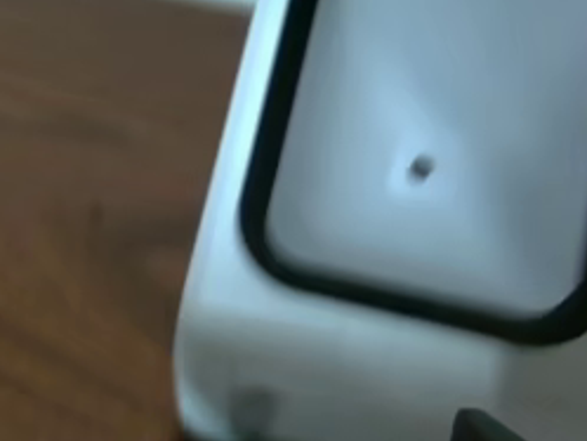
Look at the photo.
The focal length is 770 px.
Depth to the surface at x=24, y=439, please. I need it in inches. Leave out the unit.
7.8

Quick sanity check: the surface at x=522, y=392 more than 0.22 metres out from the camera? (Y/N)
N

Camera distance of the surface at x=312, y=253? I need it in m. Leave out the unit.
0.154

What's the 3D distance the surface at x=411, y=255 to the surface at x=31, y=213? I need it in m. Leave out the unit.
0.132

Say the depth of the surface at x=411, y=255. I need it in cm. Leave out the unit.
15.2

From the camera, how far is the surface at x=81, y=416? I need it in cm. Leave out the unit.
20.3

